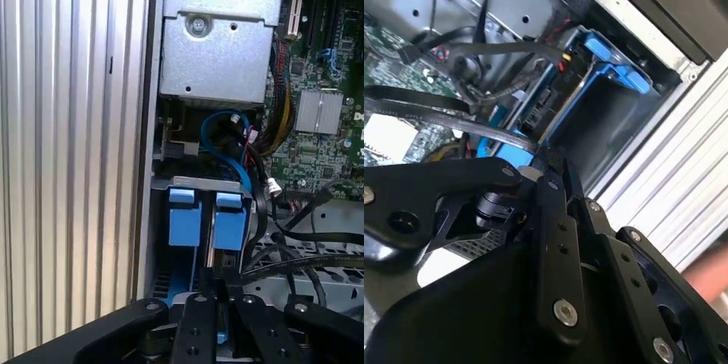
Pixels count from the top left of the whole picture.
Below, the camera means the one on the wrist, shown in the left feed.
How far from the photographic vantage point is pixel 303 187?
1.076ft

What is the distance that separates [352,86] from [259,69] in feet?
0.62

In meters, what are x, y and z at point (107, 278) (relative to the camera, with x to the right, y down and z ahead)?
(-0.094, 0.123, 0.383)

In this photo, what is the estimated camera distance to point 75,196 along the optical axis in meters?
0.36

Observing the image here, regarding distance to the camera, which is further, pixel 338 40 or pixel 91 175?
pixel 91 175

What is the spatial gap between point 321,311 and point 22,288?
39.4 centimetres

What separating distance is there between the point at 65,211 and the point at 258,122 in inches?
9.75

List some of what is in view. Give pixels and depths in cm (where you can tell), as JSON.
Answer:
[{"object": "disk", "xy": [229, 226], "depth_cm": 20.0}, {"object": "small dark wire plug", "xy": [224, 261]}, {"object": "blue cable", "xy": [204, 132]}]

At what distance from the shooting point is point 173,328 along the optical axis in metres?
0.11

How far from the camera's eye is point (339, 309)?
26.7 centimetres

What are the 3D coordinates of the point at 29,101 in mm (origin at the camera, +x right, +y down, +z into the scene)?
(-174, -92, 347)

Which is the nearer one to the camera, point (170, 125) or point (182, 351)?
point (182, 351)

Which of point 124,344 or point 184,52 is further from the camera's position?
point 184,52

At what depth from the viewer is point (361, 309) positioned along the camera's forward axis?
0.830 ft

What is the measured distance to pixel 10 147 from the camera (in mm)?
357

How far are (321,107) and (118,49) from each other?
0.746 feet

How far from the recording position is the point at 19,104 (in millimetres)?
349

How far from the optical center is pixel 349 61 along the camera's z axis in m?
0.30
